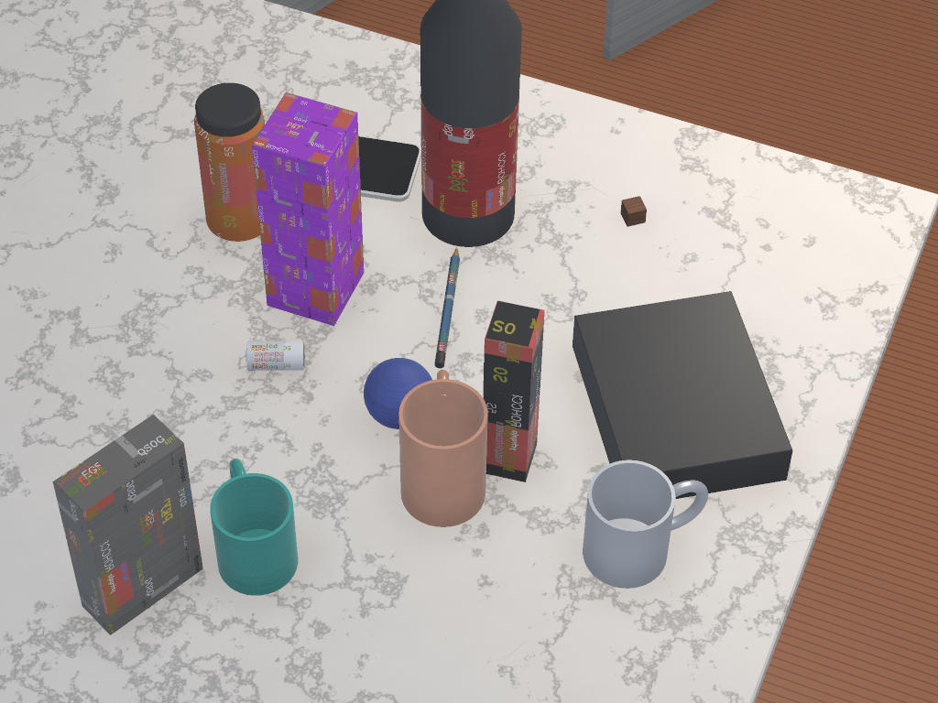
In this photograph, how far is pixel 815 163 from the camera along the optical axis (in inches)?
81.93

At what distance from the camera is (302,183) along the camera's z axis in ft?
5.939

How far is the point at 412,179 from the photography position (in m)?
2.052

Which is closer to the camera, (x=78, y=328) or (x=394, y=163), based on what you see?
(x=78, y=328)

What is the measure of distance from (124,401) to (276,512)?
20.5 centimetres

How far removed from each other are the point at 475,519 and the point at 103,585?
32.1cm

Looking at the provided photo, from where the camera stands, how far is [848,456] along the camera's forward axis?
2662 millimetres

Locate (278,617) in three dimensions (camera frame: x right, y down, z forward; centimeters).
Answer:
(-15.5, 21.6, 174.6)

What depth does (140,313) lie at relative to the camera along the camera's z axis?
195.1 centimetres

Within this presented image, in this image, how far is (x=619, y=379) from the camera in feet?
6.074

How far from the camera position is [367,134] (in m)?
2.100

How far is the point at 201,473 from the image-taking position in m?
1.837

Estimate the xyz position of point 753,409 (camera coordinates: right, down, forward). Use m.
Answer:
(0.243, 0.050, 1.832)

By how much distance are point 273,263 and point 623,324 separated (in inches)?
12.39

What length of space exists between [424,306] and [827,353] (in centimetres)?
36.7

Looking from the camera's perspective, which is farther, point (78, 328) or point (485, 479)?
point (78, 328)

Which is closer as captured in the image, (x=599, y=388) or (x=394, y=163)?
(x=599, y=388)
